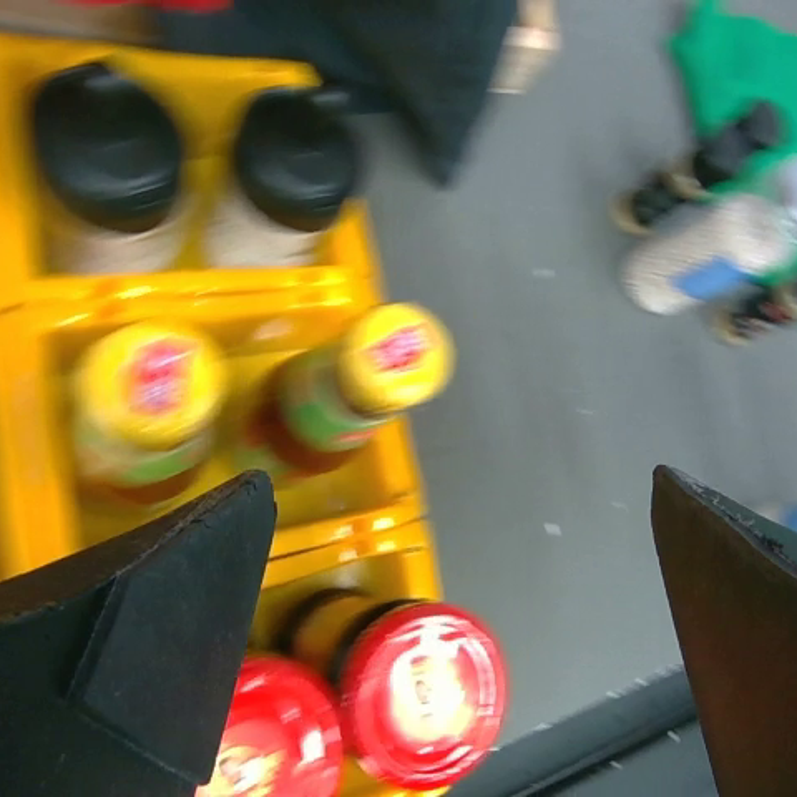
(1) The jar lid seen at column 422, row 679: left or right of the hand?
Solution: left
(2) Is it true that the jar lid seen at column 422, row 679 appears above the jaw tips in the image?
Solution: no
